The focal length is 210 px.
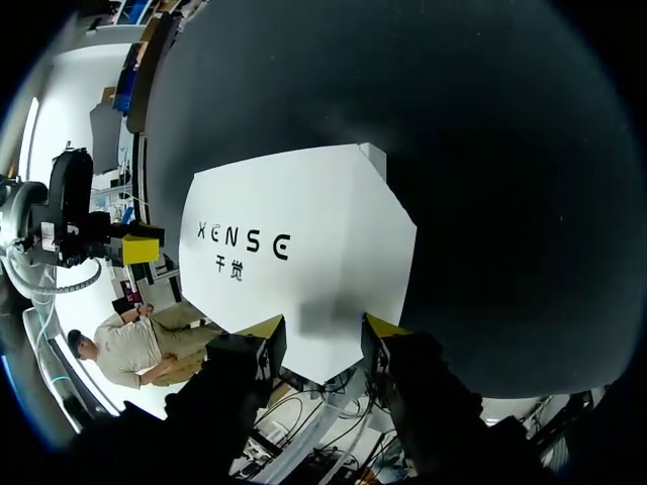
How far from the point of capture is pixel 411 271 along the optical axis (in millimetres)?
140

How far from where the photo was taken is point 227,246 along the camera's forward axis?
16.4 centimetres

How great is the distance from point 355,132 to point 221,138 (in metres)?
0.18

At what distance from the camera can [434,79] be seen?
0.321 ft

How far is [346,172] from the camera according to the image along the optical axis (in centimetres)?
11.1

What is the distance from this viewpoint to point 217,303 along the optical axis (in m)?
0.18

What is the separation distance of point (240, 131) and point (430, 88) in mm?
196

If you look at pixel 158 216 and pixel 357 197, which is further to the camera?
pixel 158 216

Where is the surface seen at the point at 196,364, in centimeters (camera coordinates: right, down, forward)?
(-139.2, 130.7, 170.5)

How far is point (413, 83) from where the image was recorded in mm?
106

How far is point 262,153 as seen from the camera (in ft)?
0.62

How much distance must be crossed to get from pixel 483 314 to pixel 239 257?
7.46 inches

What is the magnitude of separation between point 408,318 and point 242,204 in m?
0.16

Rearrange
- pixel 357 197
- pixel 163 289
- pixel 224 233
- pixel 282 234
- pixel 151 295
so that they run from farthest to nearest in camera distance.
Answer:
pixel 163 289, pixel 151 295, pixel 224 233, pixel 282 234, pixel 357 197

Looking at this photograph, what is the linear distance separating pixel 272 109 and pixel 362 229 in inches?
6.02

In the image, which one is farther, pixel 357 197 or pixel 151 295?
pixel 151 295

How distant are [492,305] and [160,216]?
0.65 metres

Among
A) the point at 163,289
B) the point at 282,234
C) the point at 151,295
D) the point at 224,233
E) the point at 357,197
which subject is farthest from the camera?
the point at 163,289

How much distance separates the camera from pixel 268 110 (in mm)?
175

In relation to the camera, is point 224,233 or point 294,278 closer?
point 294,278

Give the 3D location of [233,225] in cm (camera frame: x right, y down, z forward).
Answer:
(-7.5, -1.4, 16.0)

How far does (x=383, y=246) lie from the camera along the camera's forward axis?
0.399ft

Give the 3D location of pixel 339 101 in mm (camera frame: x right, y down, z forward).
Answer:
(10, -109, 138)
